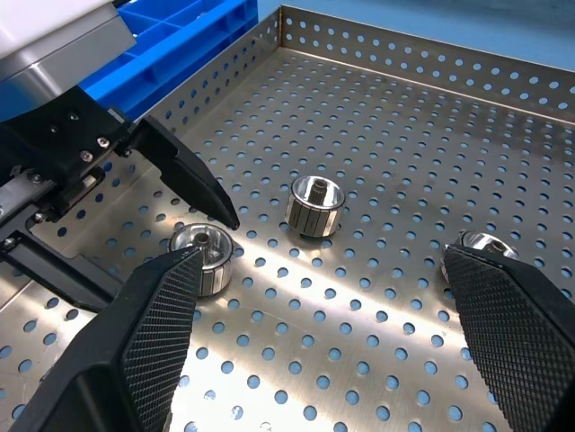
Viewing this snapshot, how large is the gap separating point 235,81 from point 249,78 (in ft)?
0.070

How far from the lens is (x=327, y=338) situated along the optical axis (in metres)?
0.197

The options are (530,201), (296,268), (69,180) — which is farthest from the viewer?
(530,201)

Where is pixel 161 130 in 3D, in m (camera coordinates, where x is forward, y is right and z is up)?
(0.204, -0.068, 0.048)

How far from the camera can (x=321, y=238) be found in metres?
0.240

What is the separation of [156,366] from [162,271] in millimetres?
20

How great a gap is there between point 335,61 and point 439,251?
250 millimetres

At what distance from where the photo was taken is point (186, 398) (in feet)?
0.575

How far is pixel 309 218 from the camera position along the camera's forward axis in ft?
0.728

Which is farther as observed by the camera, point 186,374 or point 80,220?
point 80,220

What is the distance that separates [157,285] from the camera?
7.3 centimetres

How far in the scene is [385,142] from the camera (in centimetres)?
30.6

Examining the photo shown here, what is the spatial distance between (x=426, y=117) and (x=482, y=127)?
0.050 m

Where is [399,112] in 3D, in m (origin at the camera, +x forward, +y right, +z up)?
(0.335, 0.112, 0.096)

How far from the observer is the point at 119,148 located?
0.199 m

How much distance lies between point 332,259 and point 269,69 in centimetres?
23.7

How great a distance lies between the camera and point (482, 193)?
0.271m

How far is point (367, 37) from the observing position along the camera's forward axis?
14.24 inches

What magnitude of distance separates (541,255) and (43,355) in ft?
1.003

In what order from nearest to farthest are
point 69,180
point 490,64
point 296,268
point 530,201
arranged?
point 69,180 → point 296,268 → point 530,201 → point 490,64

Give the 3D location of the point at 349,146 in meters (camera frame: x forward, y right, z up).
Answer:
(0.302, 0.058, 0.058)

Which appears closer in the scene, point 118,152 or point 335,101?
point 118,152

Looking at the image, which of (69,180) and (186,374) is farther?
(186,374)
